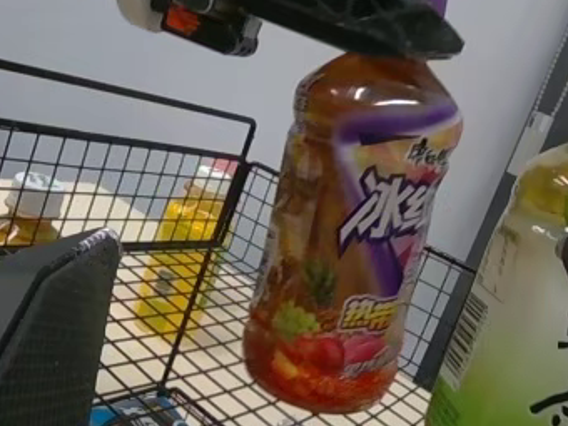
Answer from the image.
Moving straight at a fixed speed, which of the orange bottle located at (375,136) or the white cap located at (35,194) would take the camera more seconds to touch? the white cap
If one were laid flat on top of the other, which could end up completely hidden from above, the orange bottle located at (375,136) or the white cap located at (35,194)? the white cap
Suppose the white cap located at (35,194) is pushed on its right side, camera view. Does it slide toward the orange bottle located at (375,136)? no
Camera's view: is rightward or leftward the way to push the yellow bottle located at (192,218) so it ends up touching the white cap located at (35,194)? leftward
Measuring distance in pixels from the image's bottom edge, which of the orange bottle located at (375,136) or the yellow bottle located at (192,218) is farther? the orange bottle
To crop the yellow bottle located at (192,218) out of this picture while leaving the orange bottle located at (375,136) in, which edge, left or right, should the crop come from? left
